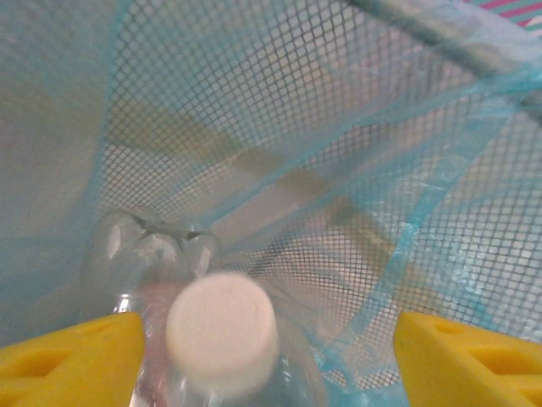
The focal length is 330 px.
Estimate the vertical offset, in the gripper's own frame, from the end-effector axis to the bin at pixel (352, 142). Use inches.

1.4in up

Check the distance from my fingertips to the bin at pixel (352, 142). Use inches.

3.3in

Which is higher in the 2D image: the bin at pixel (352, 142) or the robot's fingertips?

the bin at pixel (352, 142)

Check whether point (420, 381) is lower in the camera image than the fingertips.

yes

